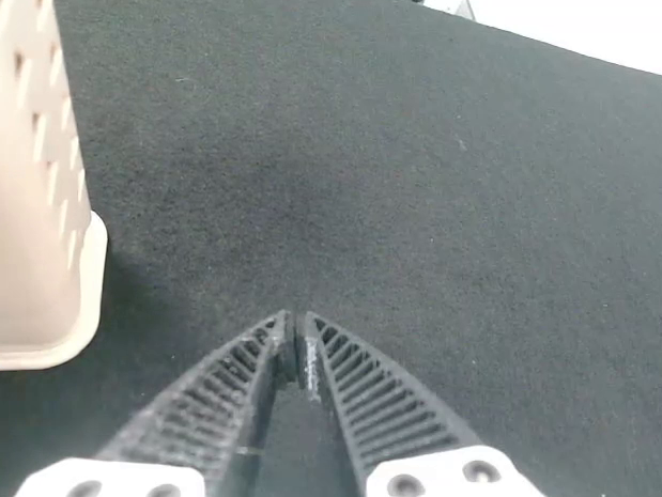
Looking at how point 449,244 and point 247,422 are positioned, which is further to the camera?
point 449,244

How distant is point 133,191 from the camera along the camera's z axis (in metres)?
0.21

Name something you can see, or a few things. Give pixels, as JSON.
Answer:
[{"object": "basket", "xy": [40, 204]}]

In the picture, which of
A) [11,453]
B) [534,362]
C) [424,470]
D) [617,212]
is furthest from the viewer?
[617,212]

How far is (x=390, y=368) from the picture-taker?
0.10 meters

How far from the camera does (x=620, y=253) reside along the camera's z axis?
0.851 ft

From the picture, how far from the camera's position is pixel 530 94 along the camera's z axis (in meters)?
0.32

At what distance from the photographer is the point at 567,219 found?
264 millimetres

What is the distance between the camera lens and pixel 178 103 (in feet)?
0.80

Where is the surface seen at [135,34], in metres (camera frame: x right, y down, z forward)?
(-0.107, -0.117, 0.264)

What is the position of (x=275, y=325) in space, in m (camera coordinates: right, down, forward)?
(-0.014, 0.020, 0.125)

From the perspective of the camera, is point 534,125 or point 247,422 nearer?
point 247,422

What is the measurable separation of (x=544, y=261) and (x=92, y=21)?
10.63 inches

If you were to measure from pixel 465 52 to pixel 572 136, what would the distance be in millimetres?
89

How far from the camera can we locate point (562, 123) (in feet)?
1.01

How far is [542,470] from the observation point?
188 mm

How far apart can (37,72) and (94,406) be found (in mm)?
109

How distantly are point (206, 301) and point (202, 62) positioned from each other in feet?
0.47
